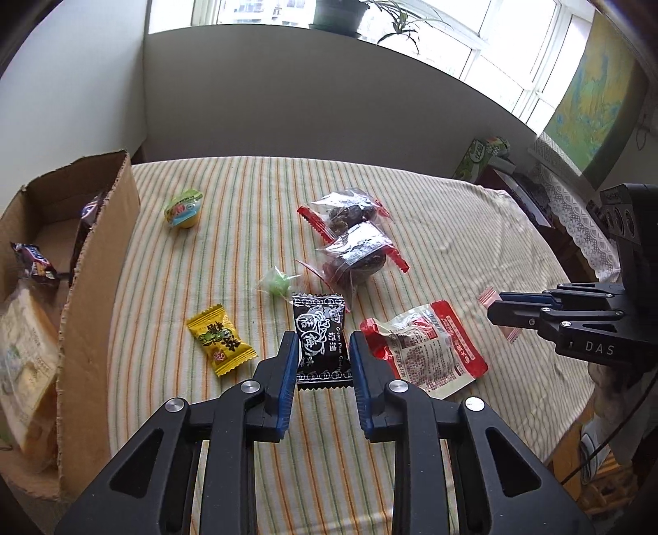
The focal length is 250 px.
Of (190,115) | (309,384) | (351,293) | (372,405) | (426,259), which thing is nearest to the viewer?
(372,405)

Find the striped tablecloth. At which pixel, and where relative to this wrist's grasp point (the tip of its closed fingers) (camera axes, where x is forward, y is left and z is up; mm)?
(432,214), offset (160, -135, 108)

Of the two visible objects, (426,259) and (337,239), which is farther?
(426,259)

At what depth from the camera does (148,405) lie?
108mm

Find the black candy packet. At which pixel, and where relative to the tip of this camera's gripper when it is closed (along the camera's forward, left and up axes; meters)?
(320, 340), offset (-0.012, 0.002, 0.003)

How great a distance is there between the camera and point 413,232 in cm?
25.9

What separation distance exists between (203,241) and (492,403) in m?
0.274

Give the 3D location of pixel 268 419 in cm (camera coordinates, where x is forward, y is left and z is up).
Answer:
(6.8, 1.7, -4.5)

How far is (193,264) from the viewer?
0.176 meters

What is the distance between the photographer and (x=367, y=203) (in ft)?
0.737

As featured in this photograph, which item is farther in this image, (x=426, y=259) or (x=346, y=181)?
(x=346, y=181)

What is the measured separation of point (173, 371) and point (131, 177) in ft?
0.535

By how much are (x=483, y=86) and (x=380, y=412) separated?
6.842 feet

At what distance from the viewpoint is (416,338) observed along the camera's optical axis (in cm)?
16.2

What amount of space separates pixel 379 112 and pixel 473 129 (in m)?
0.403

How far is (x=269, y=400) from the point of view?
7.3 cm

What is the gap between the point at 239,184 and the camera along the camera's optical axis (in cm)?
24.1

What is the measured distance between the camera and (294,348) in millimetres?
106

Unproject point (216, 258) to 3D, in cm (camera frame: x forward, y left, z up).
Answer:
(18.4, 8.3, 1.2)
